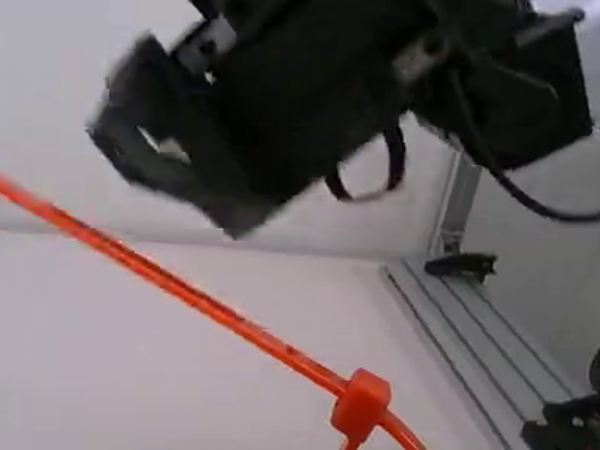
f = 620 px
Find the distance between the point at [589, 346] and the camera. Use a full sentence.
The distance between the lens and the point at [589, 346] is 112.6 centimeters.
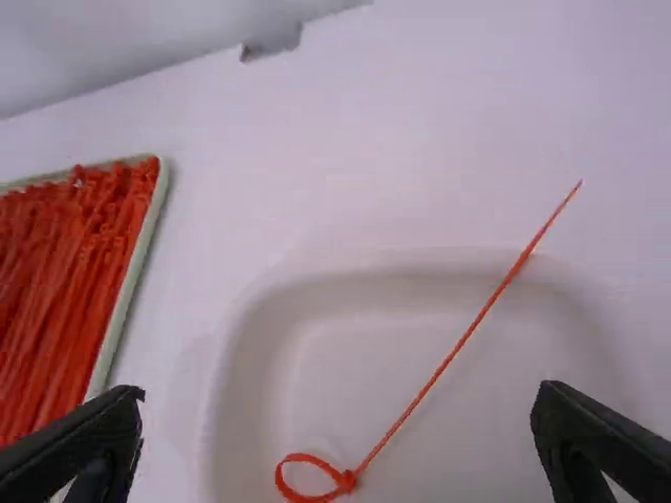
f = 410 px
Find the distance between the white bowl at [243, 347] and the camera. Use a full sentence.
The distance between the lens and the white bowl at [243, 347] is 22.6 centimeters.
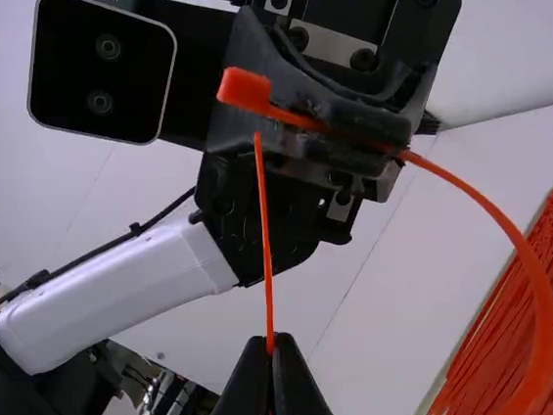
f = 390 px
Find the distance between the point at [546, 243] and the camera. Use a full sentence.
The distance between the lens and the point at [546, 243] is 43.2 centimeters.
